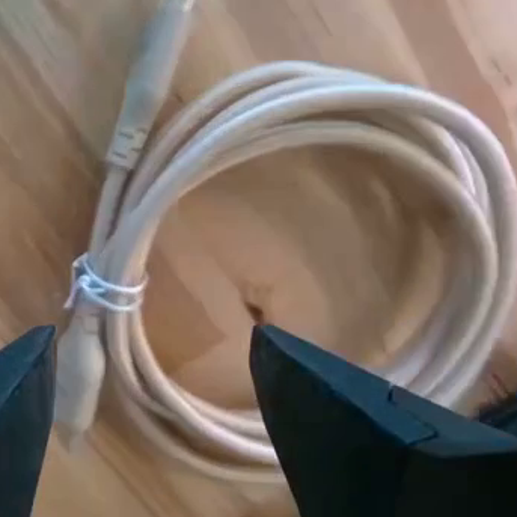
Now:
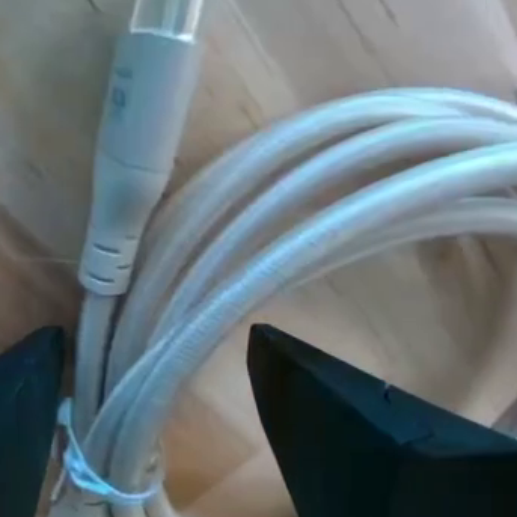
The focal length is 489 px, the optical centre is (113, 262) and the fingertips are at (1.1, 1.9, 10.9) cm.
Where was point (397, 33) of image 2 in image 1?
[330, 39]
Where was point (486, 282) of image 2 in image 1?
[400, 233]
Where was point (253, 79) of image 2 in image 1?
[231, 53]
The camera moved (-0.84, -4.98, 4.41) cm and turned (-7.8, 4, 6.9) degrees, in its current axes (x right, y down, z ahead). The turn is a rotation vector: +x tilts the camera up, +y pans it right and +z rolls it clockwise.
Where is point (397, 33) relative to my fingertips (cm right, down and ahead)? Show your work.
Same point in image 1: (330, 39)
Lens distortion: small
With the camera's turn undone = (330, 39) rotated by (7.8, -4, -6.9) degrees = (272, -64)
Shift in x = 272 − 397 = -125 px
Pixels from centre = 272 − 113 = 159 px
Depth = (focal length × move right − pixels from centre × move ahead) / shift = (489 × (-0.84) − 159 × 4.41) / (-125) = (-410.76 − 701.19) / (-125) = -1111.95 / (-125) = 8.9 cm
Right of the camera = (x − centre x) × depth / focal length = (397 − 113) × 8.9 / 489 = 5.2 cm
Down from the camera = (y − centre y) × depth / focal length = (33 − 262) × 8.9 / 489 = -4.2 cm
Offset = (right, down, depth) − fingertips = (5.2, -4.2, 8.9) − (1.1, 1.9, 10.9) = (4.1, -6.1, -2.0) cm
Would closing now pinch that exact spot? no
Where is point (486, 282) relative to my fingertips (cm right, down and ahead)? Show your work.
Same point in image 1: (400, 233)
Lens distortion: small
With the camera's turn undone = (400, 233) rotated by (7.8, -4, -6.9) degrees = (352, 136)
Shift in y = 136 − 282 = -146 px
Pixels from centre = 136 − 262 = -126 px
Depth = (focal length × move down − pixels from centre × move ahead) / shift = (489 × (-4.98) − (-126) × 4.41) / (-146) = (-2435.22 − (-555.66)) / (-146) = -1879.56 / (-146) = 12.9 cm
Right of the camera ≈ 10.0 cm
Down from the camera ≈ 0.6 cm
Offset = (right, down, depth) − fingertips = (10.0, 0.6, 12.9) − (1.1, 1.9, 10.9) = (8.9, -1.3, 2.0) cm
Would closing now pinch that exact spot? no
